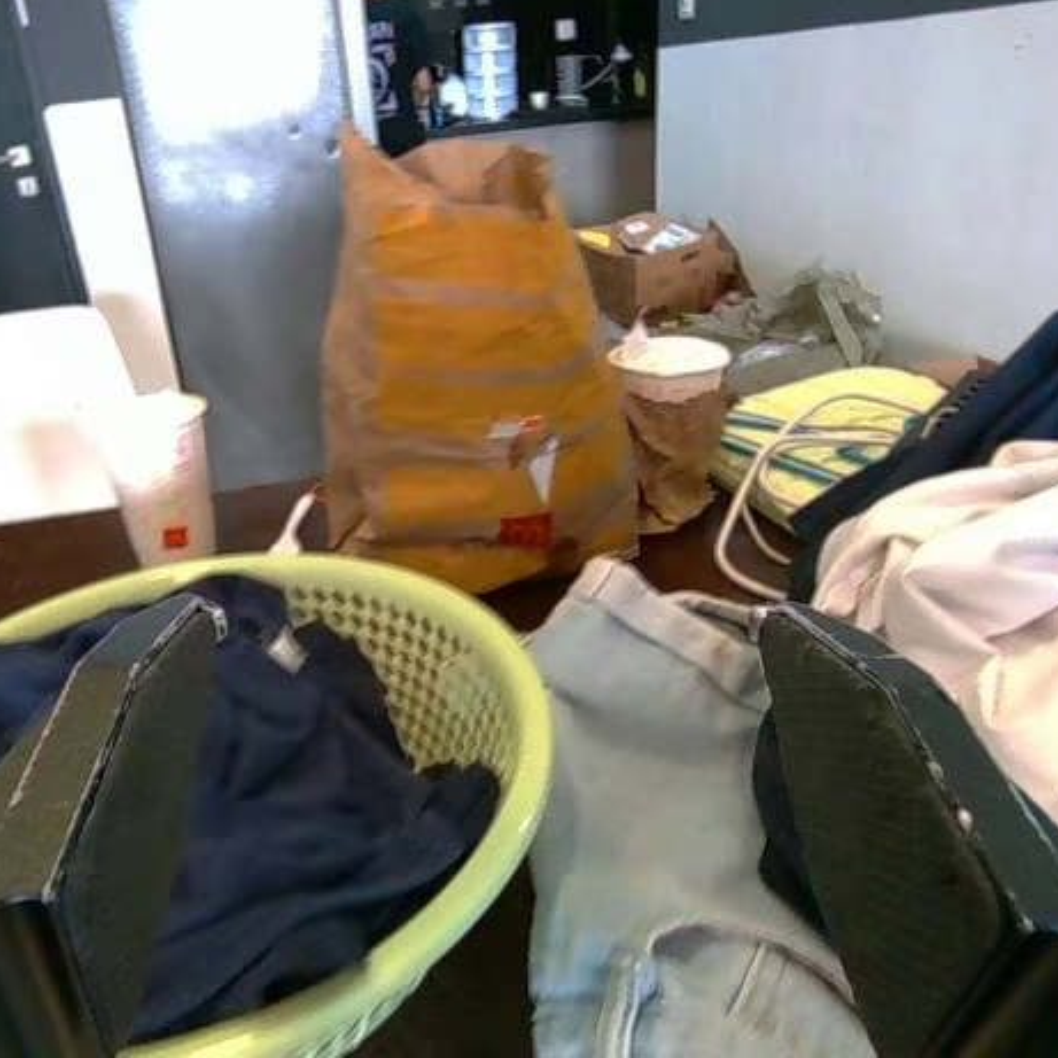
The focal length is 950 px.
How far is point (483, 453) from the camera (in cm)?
58.3
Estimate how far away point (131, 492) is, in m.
0.720
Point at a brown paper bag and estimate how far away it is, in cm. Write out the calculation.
Pixel: (480, 473)
Endpoints: (324, 361), (602, 361)
Apparent size = 602 − 324 = 278 px
True size ≈ 17.8 cm
Distance from the camera = focal length × true size ÷ apparent size = 950 × 17.8 ÷ 278 = 60.8 cm
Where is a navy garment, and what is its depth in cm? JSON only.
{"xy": [322, 841], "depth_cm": 34.1}
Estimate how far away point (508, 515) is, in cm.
61.6
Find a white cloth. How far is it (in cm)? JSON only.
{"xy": [981, 570], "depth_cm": 33.2}
